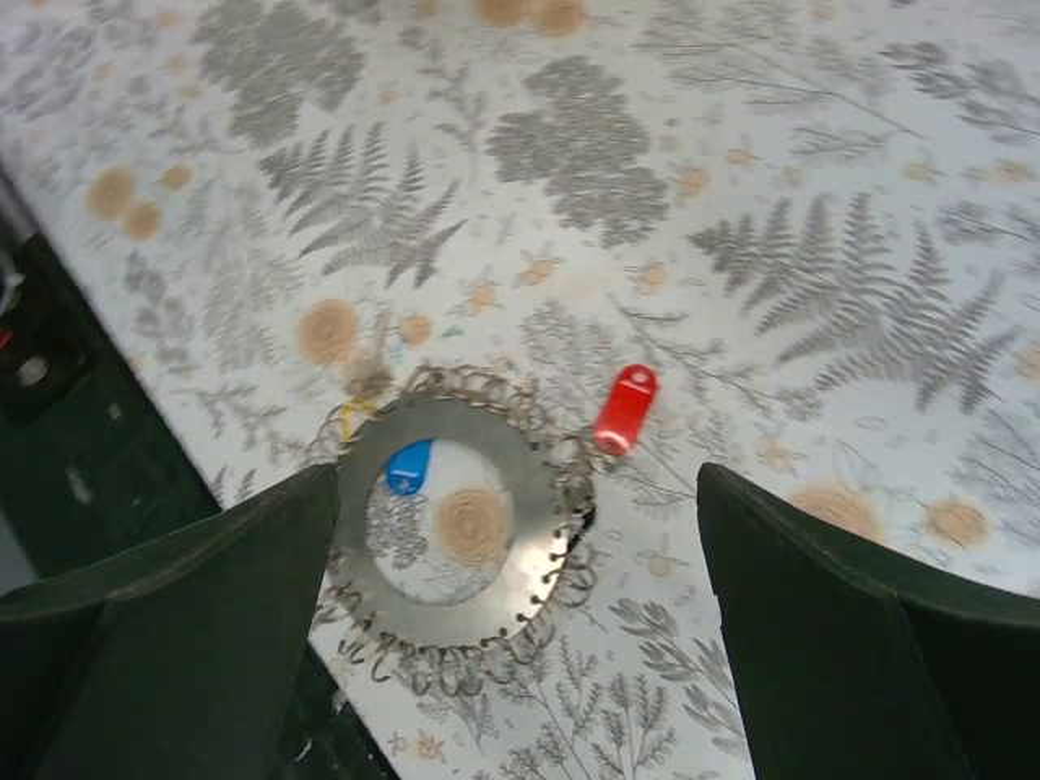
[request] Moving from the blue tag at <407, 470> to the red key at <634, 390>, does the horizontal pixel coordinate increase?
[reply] Yes.
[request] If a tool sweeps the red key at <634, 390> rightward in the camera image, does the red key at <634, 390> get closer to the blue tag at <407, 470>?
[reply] No.
